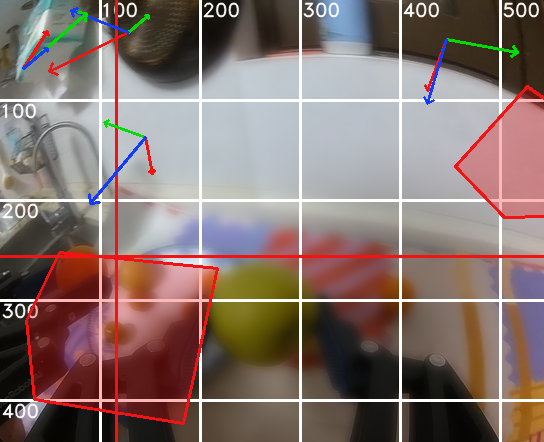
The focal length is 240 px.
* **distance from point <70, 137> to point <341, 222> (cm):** 67.6
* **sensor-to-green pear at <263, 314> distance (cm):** 8.8
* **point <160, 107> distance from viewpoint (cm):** 32.6
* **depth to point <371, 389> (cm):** 5.2
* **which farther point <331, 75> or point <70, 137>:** point <70, 137>
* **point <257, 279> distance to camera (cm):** 9.7
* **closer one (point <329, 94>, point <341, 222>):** point <329, 94>
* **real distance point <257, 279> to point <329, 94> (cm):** 23.6
